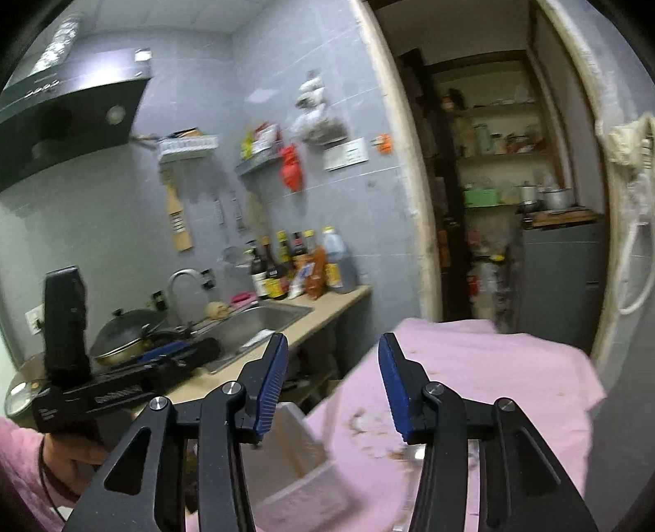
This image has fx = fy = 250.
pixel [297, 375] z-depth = 1.042 meters
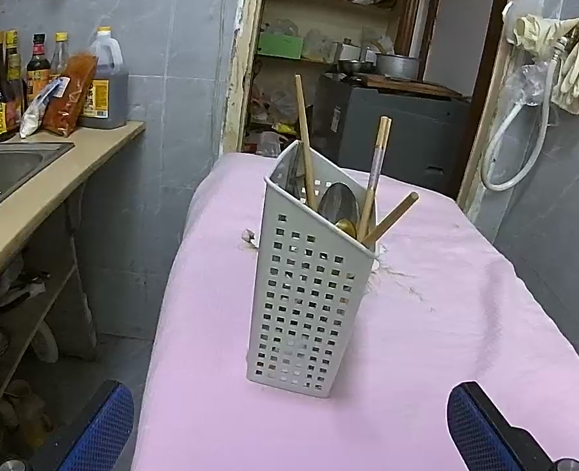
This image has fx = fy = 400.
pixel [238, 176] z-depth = 0.657 meters
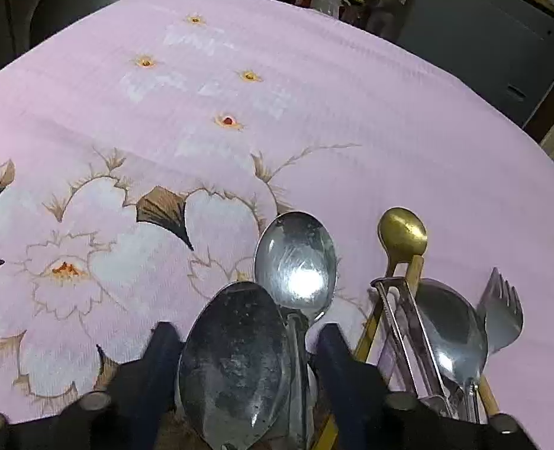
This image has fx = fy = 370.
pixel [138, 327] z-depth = 0.120 meters
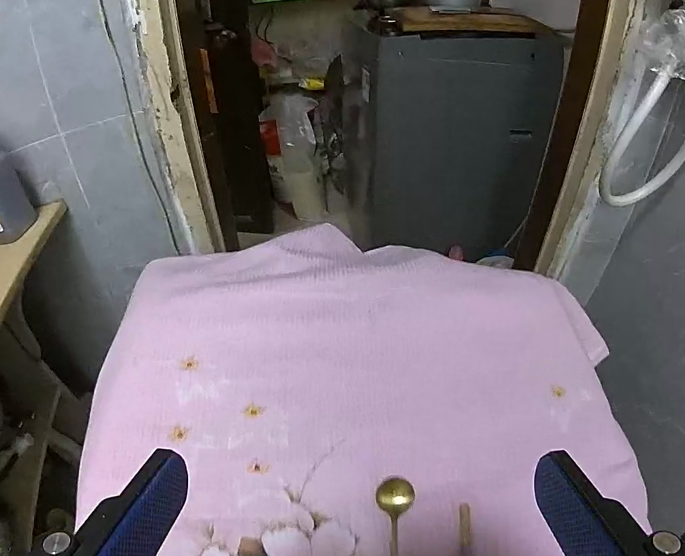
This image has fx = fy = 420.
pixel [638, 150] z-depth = 0.597 meters
